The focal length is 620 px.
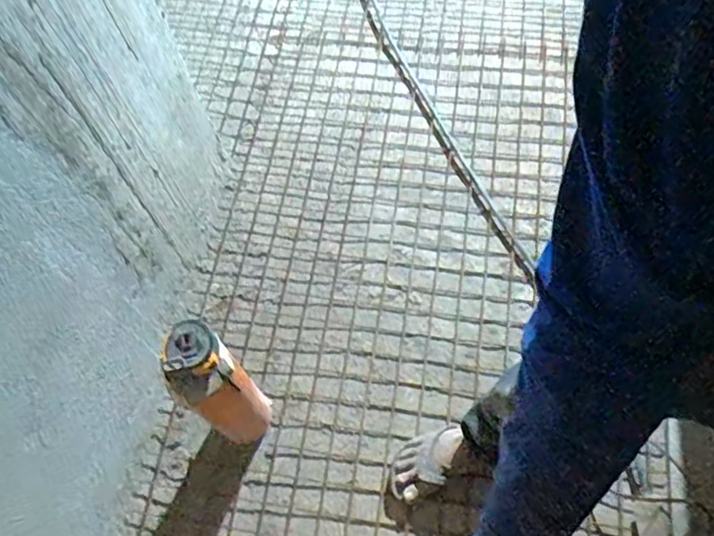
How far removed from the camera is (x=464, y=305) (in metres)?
1.361

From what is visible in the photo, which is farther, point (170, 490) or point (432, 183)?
point (432, 183)

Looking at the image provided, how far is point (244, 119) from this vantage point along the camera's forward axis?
1.618 metres

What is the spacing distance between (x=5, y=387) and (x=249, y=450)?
539 mm

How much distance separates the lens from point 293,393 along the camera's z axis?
1.292 meters

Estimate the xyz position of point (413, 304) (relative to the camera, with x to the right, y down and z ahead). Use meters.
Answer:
(0.125, 0.082, 1.381)

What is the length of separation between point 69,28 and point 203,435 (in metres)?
0.798

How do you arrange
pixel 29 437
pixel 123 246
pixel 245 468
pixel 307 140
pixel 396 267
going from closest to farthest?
1. pixel 29 437
2. pixel 123 246
3. pixel 245 468
4. pixel 396 267
5. pixel 307 140

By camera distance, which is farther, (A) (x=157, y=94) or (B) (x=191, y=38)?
(B) (x=191, y=38)

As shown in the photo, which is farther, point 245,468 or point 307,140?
point 307,140

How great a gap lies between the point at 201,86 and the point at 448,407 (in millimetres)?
1005

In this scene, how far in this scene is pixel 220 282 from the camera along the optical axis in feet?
4.650

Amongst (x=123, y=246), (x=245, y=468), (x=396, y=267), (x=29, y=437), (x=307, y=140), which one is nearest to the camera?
(x=29, y=437)

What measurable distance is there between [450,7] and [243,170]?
747mm

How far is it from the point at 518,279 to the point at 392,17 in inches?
33.15

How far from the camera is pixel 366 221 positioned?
1.479 m

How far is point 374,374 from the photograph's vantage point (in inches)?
51.30

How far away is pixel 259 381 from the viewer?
51.01 inches

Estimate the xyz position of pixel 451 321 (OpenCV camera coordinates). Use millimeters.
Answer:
(206, 116, 1343)

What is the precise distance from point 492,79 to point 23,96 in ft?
3.794

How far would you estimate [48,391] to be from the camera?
3.244ft

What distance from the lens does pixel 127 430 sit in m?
1.207

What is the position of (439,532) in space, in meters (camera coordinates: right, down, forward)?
(0.156, 0.498, 1.165)
